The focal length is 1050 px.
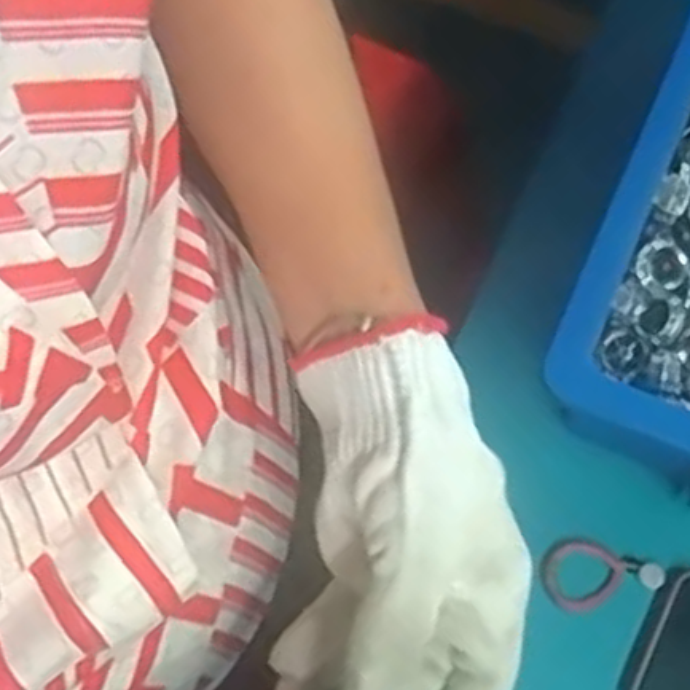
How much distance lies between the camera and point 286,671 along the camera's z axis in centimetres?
36.8

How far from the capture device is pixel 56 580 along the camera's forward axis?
328mm

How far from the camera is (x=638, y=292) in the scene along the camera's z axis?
0.486m

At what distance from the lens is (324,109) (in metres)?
0.389

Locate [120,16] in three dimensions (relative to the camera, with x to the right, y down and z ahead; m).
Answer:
(-0.050, -0.075, 0.246)

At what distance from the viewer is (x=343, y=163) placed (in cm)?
38.7

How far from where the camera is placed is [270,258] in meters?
0.397

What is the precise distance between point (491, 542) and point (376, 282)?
10.2cm

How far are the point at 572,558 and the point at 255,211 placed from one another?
0.248m

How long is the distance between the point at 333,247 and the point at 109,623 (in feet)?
0.482

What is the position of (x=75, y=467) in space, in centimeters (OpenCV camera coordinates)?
(-8.1, 3.8, 33.3)

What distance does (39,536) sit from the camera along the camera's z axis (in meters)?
0.328

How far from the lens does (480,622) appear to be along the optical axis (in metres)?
0.370

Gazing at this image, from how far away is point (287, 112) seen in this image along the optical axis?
0.382 meters

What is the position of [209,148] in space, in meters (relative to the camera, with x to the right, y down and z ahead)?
(-0.049, -0.072, 0.393)
